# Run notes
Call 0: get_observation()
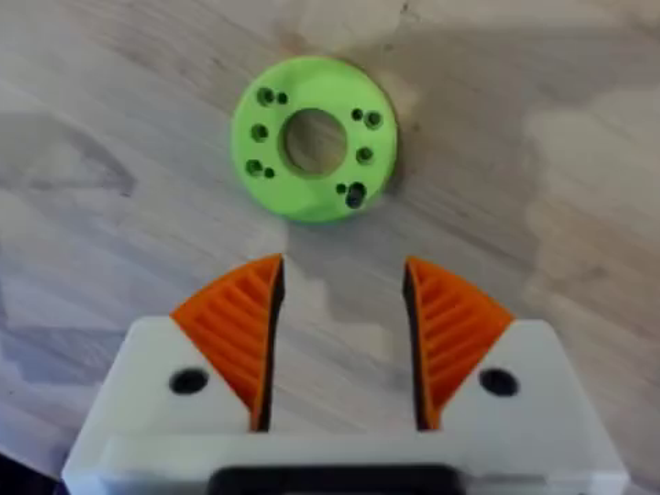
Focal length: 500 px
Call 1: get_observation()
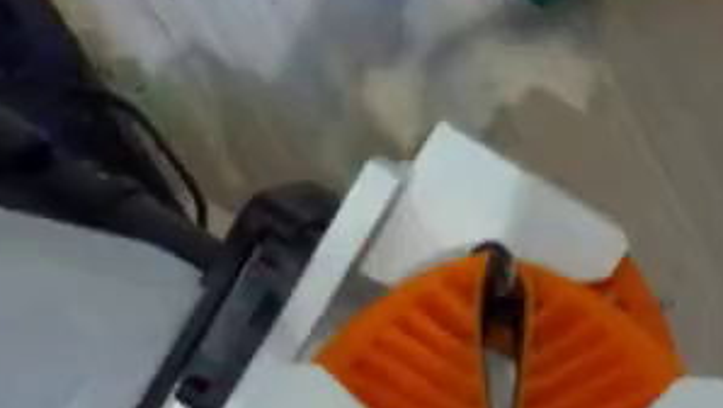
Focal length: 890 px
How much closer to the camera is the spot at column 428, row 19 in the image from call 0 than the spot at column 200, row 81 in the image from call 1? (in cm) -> 14.0 centimetres
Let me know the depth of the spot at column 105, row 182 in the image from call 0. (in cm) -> 30.4 centimetres
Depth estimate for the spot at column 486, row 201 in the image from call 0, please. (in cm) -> 28.4 centimetres
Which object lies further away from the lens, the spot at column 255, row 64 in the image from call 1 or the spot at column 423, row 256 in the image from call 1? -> the spot at column 255, row 64 in the image from call 1
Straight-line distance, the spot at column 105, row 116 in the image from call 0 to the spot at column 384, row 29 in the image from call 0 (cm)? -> 16.7 centimetres
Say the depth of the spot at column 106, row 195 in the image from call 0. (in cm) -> 30.7 centimetres
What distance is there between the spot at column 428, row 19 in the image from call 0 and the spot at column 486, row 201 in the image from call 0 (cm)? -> 10.3 centimetres
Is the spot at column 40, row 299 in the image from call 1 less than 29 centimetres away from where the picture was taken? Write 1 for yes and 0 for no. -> 1
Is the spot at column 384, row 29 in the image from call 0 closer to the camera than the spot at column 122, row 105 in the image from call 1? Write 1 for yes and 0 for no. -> 1
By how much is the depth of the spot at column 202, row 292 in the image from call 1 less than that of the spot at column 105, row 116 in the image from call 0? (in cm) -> 8.8 centimetres
